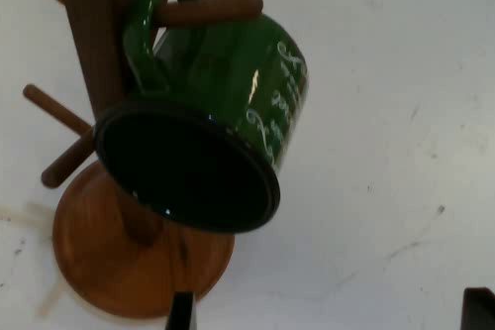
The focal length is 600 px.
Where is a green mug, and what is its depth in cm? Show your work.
Pixel: (193, 145)
Edge pixels: (136, 89), (292, 132)
Apparent size = sqrt((292 - 136)^2 + (132 - 89)^2) = 162 px
Real size: about 7.4 cm
Depth = focal length * real size / apparent size = 600 * 7.4 / 162 = 27.4 cm
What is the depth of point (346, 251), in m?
0.499
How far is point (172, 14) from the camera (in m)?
0.238
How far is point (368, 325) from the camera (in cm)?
47.5
